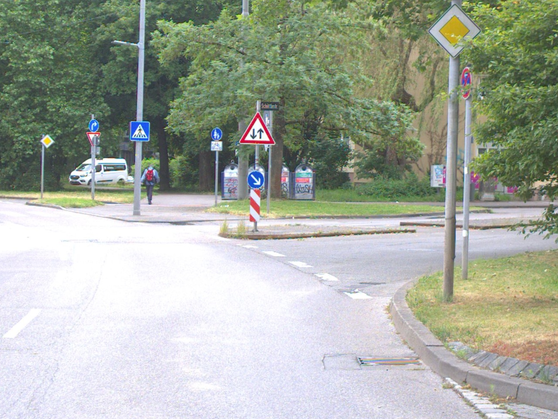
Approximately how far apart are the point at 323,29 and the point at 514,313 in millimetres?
38659

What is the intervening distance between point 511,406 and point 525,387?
0.66 feet

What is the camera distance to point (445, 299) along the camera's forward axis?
16625mm

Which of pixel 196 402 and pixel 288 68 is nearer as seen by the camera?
pixel 196 402

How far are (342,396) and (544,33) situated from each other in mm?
5884

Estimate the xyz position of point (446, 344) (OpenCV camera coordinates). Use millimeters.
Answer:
(1392, 1114, 12404)

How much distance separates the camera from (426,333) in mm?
13122

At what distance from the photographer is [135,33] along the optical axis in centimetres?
7813

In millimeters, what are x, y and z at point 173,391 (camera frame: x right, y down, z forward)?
(-737, 1259, 10393)

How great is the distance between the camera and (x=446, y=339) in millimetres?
12567

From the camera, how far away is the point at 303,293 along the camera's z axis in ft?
62.3

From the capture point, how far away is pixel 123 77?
7934 cm

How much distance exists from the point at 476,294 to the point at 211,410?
826 cm

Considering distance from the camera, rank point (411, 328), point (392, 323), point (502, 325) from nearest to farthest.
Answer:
point (502, 325) → point (411, 328) → point (392, 323)

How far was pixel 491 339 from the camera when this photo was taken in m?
12.2

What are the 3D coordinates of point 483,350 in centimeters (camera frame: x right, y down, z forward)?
(160, 109, 1174)

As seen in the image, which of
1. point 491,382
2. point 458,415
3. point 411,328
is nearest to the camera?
point 458,415

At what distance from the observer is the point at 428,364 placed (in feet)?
39.5

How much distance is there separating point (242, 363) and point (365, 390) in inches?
67.2

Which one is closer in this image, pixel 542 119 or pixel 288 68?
pixel 542 119

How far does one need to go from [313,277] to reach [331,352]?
931 cm

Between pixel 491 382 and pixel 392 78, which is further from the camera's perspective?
pixel 392 78

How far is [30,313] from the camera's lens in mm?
15922
